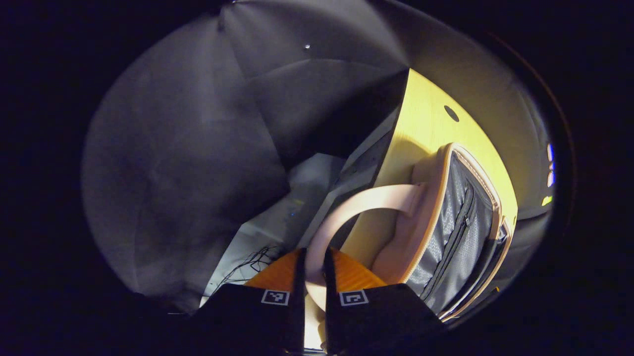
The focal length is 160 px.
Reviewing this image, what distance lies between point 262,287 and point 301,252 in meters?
0.06

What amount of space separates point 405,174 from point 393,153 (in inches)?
1.61

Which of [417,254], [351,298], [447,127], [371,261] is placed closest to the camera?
[351,298]

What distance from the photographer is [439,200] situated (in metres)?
0.11

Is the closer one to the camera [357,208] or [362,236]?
[357,208]

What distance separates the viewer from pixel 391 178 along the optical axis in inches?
8.12

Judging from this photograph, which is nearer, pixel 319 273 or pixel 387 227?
pixel 319 273

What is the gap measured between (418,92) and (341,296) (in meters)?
0.45

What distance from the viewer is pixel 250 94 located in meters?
0.23

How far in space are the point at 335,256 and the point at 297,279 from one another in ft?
0.14

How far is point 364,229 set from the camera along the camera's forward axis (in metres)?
0.18

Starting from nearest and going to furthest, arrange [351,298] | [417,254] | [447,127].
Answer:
[351,298] → [417,254] → [447,127]

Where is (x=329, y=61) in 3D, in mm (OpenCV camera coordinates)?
(22, -331, 280)

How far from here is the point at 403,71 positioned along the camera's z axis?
0.31 meters

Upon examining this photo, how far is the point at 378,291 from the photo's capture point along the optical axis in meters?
0.06

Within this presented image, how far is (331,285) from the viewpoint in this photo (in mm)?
80

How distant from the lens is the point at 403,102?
0.26 m

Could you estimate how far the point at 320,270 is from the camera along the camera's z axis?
0.376 feet

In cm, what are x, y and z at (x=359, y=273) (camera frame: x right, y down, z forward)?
(2.7, 7.3, 9.3)

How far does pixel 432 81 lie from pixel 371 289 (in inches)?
22.31

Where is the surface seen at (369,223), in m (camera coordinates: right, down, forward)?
(0.058, 0.056, 0.177)

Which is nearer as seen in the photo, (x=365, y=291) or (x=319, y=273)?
(x=365, y=291)

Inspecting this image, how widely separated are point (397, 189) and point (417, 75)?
438 millimetres
